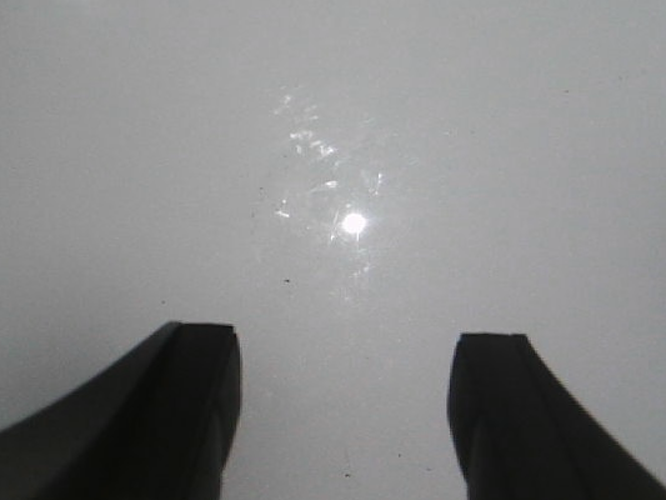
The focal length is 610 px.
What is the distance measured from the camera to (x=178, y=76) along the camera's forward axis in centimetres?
45.5

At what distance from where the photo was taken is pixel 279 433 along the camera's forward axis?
0.325 meters

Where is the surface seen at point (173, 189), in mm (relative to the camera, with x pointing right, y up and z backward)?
(-105, 40, -406)

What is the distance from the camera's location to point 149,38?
0.477 meters

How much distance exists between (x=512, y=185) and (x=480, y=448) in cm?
31.2

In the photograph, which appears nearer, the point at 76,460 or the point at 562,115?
the point at 76,460

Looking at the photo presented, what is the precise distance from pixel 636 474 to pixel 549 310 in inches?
10.92

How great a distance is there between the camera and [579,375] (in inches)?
12.77

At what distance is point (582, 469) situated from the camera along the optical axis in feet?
0.261

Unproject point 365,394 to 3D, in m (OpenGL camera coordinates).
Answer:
(0.017, -0.077, -0.330)

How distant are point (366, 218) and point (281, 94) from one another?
0.122 metres

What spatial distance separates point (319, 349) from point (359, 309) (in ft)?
0.106

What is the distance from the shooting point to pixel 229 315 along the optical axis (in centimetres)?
35.9

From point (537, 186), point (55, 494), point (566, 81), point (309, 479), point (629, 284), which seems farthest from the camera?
point (566, 81)

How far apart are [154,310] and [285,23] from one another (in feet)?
0.809

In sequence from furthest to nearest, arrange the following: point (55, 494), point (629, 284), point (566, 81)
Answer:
point (566, 81)
point (629, 284)
point (55, 494)

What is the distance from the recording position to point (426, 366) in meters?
0.334

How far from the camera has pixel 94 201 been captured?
0.407 metres

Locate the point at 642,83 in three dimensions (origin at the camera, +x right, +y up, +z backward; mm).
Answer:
(212, 114, -413)

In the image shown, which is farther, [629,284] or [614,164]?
[614,164]

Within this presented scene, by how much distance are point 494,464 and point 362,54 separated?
404 mm

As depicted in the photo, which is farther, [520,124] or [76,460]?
[520,124]

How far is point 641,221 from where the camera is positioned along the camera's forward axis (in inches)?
14.31
